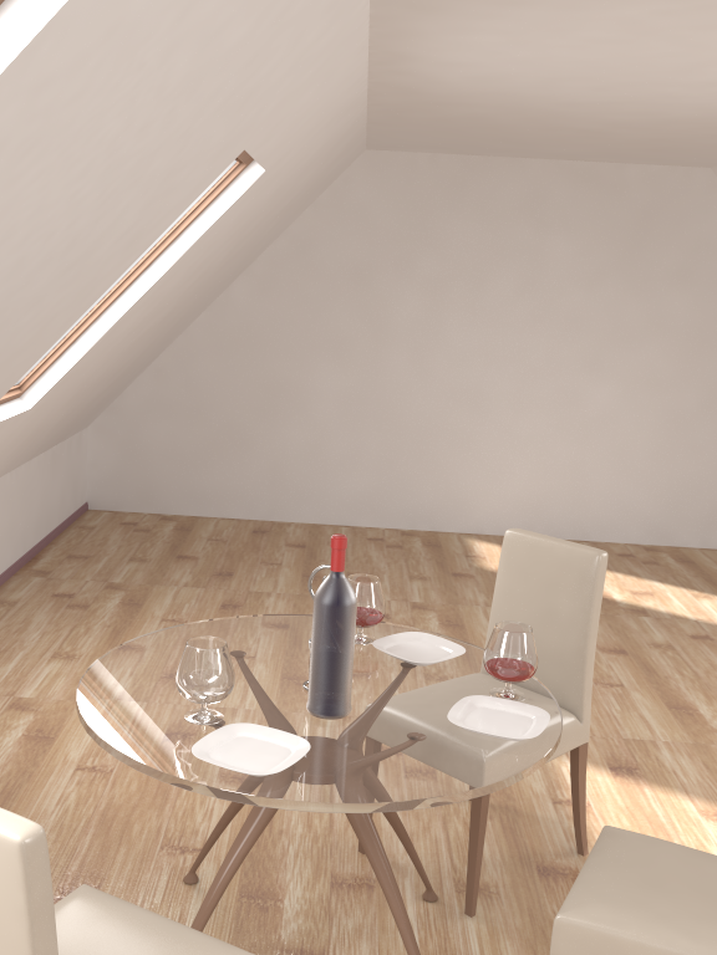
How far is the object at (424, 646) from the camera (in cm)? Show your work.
Edges: (372, 644), (466, 650)
Physical size: about 26.0 cm
Size in pixels = sqrt((466 - 372)^2 + (650 - 644)^2) = 94 px
Focal length: about 1100 px
Depth = focal length * physical size / size in pixels = 1100 * 26.0 / 94 = 304.3 cm
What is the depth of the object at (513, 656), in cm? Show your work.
Edges: (511, 622), (511, 699)
Physical size: about 19.6 cm
Size in pixels = 699 - 622 = 77 px
Depth = focal length * physical size / size in pixels = 1100 * 19.6 / 77 = 280.0 cm
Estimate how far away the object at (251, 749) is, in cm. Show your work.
Edges: (191, 752), (310, 744)
Physical size: about 25.5 cm
Size in pixels = sqrt((310 - 191)^2 + (752 - 744)^2) = 119 px
Depth = focal length * physical size / size in pixels = 1100 * 25.5 / 119 = 235.7 cm
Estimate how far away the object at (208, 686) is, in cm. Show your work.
Edges: (204, 635), (204, 725)
Physical size: about 20.7 cm
Size in pixels = 725 - 635 = 90 px
Depth = focal length * physical size / size in pixels = 1100 * 20.7 / 90 = 253.0 cm
